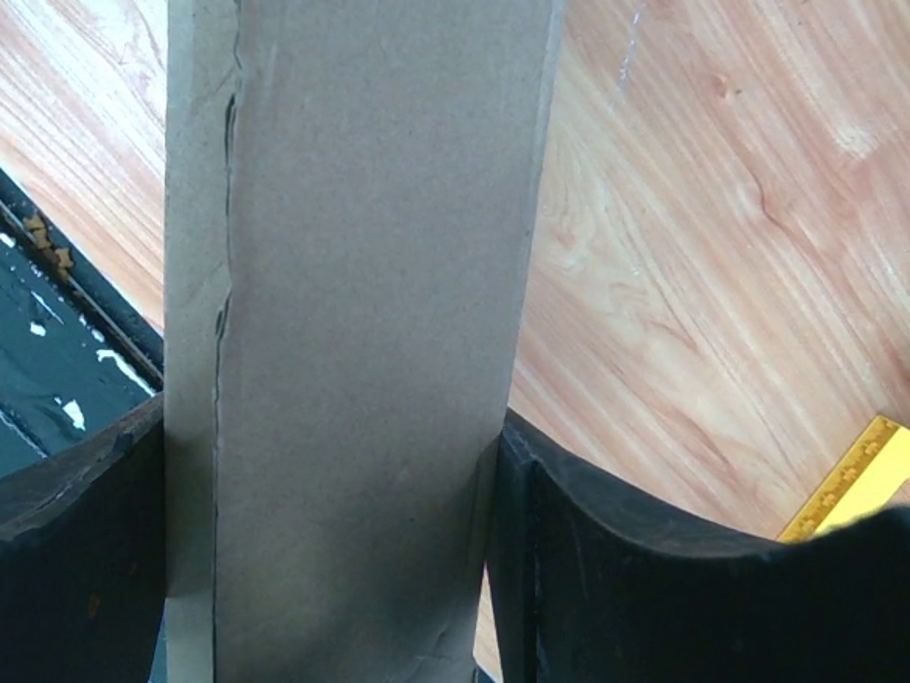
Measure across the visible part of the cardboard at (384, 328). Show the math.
True span ~ 6.1 cm
Opposite edges: (167, 327), (517, 330)
Span in the image = sqrt((517 - 167)**2 + (330 - 327)**2) = 350 px
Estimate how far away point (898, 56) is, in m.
0.282
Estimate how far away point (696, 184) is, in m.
0.295
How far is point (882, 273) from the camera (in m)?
0.305
